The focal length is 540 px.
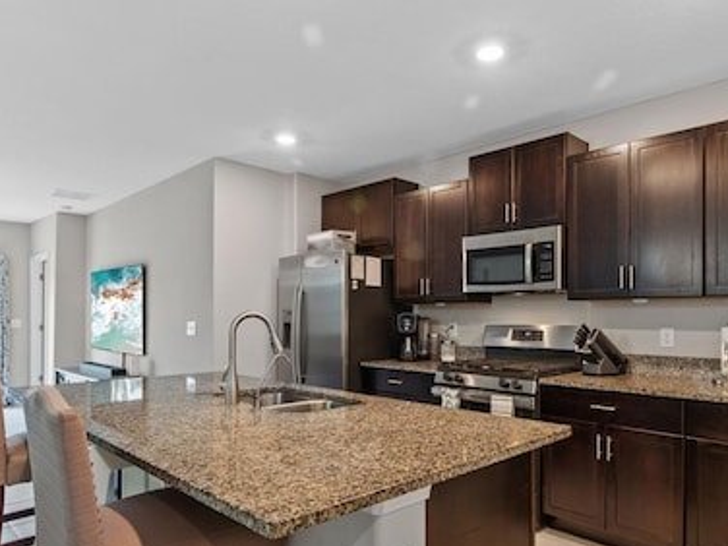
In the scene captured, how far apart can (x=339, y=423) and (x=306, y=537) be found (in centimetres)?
45

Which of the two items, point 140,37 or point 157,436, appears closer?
point 157,436

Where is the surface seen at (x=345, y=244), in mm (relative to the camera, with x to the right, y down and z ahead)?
(-144, -216, 4526)

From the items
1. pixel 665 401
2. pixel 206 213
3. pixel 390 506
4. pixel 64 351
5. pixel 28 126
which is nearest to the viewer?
pixel 390 506

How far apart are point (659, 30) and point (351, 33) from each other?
1405 mm

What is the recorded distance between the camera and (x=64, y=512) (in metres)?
1.13

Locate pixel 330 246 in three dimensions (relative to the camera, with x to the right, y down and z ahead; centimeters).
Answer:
(-27, -20, 453)

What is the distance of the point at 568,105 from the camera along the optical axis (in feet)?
11.1

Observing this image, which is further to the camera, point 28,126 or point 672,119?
point 28,126

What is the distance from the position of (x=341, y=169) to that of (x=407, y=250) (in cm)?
107

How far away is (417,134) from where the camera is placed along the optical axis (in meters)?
3.97

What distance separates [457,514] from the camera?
4.60 ft

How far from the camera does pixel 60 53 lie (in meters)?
2.81

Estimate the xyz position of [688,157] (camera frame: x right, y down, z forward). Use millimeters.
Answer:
(1737, -605, 2852)

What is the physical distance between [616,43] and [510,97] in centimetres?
73

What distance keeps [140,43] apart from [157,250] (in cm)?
287

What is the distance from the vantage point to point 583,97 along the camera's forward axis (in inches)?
129

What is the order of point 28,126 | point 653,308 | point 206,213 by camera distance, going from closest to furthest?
point 653,308
point 28,126
point 206,213

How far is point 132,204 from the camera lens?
5846 millimetres

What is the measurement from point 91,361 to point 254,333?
128 inches

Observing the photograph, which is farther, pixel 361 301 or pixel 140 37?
pixel 361 301

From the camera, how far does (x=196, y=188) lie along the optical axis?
15.6 feet

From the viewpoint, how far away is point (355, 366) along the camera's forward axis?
415 centimetres
